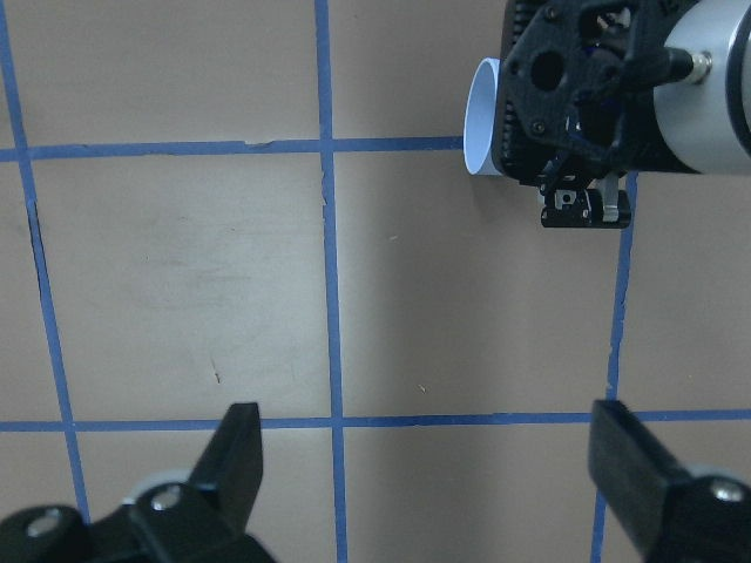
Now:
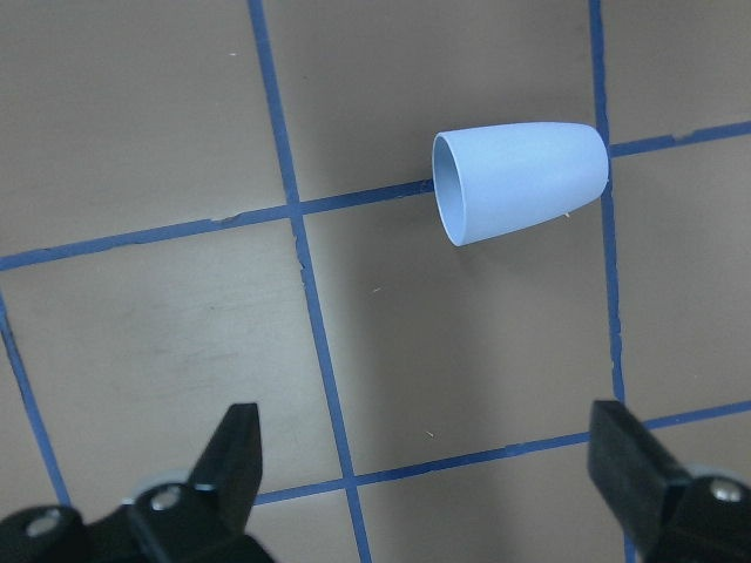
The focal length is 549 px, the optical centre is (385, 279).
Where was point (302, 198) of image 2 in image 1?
[335, 135]
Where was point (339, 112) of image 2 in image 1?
[385, 55]
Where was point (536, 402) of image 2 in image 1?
[531, 375]
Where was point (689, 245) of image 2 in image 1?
[707, 243]
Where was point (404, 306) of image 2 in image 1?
[417, 258]
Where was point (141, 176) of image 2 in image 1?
[185, 88]
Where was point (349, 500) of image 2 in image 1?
[333, 439]
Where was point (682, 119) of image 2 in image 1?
hidden
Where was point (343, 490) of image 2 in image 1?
[329, 429]
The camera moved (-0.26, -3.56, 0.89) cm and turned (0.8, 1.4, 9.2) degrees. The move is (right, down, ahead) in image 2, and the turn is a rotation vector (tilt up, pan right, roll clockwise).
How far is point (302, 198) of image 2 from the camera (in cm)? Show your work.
Same point in image 1: (335, 135)
Lens distortion: small
Without the rotation = (335, 135) rotated by (-0.8, -1.4, -9.2) degrees = (300, 154)
Parallax in y = 154 - 198 = -44 px
Pixels from centre = 154 - 279 = -125 px
Depth = (focal length * move down - pixels from centre * move ahead) / parallax = (549 * (-3.56) - (-125) * 0.89) / (-44) = (-1954.44 - (-111.25)) / (-44) = -1843.19 / (-44) = 41.9 cm
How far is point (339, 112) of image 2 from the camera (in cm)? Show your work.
Same point in image 1: (385, 55)
Lens distortion: small
Without the rotation = (385, 55) rotated by (-0.8, -1.4, -9.2) degrees = (337, 68)
Parallax in y = 68 - 112 = -44 px
Pixels from centre = 68 - 279 = -211 px
Depth = (focal length * move down - pixels from centre * move ahead) / parallax = (549 * (-3.56) - (-211) * 0.89) / (-44) = (-1954.44 - (-187.79)) / (-44) = -1766.65 / (-44) = 40.2 cm
